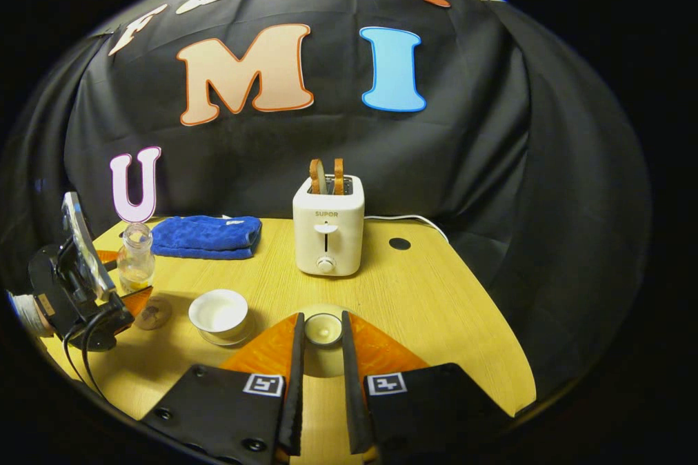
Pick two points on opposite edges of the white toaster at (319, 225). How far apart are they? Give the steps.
Actual span ~ 11.6 cm
Endpoints: (294, 225), (363, 225)
Apparent span = 363 - 294 = 69 px
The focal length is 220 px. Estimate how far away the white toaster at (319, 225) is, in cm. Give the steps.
Depth = focal length * actual span / apparent span = 220 * 11.6 / 69 = 37.0 cm
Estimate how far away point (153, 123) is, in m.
0.470
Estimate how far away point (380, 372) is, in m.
0.075
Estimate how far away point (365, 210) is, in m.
0.606
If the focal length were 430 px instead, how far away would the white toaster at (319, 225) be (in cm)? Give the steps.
Depth = focal length * actual span / apparent span = 430 * 11.6 / 69 = 72.3 cm
